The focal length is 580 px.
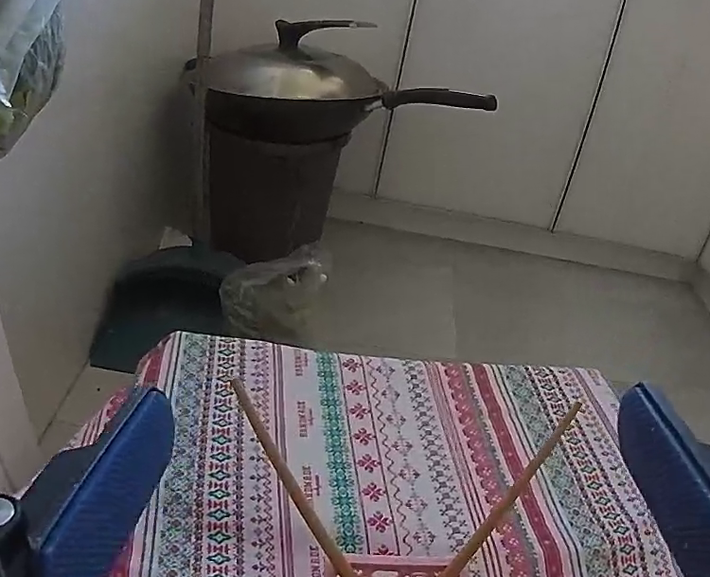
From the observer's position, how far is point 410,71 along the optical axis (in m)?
1.073

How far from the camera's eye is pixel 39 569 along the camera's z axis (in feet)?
0.223

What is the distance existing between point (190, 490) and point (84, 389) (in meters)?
0.471

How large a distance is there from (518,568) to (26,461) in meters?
0.410

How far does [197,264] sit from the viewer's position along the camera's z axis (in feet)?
3.016

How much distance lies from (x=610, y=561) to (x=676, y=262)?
1.088m

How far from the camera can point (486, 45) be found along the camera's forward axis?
102.9 cm

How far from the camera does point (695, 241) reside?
1230 millimetres

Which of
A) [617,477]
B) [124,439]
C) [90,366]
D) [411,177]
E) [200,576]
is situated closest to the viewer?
[124,439]

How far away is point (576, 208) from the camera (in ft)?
3.985

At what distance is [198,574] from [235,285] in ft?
1.670

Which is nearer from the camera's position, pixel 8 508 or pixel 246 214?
pixel 8 508

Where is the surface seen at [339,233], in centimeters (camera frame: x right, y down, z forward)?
(-3.4, -11.7, 125.2)

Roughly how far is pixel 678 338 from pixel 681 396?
201 mm

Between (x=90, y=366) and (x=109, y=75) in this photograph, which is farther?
(x=90, y=366)

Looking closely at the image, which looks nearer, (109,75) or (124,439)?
(124,439)

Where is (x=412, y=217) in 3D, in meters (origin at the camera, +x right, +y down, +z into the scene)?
(0.125, -0.155, 1.265)

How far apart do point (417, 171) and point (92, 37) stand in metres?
0.739

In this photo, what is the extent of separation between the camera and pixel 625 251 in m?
1.268

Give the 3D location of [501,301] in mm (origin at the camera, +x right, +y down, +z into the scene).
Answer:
(294, 29, 1157)

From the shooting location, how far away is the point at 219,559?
372 mm

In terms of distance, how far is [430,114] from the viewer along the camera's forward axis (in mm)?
1121

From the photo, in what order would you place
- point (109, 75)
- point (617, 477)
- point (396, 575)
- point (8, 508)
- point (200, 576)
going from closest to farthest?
point (8, 508)
point (396, 575)
point (200, 576)
point (617, 477)
point (109, 75)
